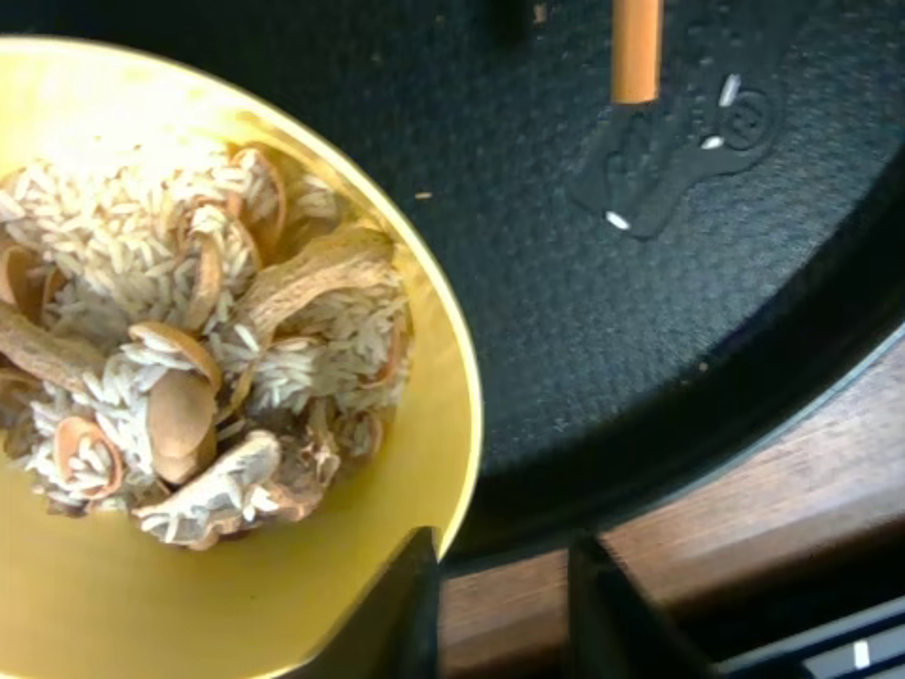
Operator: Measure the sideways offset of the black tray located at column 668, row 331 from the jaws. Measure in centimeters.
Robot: right by 4.3 cm
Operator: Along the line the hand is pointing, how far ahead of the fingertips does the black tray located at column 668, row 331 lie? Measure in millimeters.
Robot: around 76 mm
